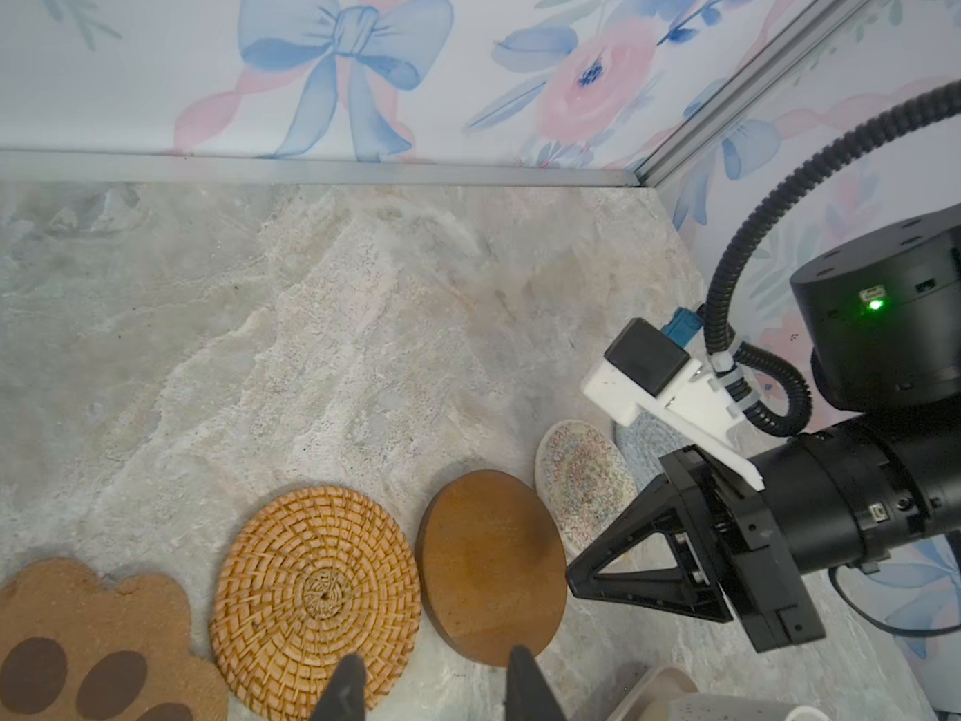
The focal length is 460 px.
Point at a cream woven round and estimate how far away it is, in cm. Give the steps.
Pixel: (316, 596)
Endpoints: (211, 634), (417, 575)
Size in pixels = √((417 - 211)² + (634 - 575)²) = 214 px
True size ≈ 10.5 cm
Depth = focal length · true size / size in pixels = 460 · 10.5 / 214 = 22.6 cm
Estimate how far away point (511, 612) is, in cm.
27.8
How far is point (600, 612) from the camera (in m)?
0.33
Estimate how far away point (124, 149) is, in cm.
27.9
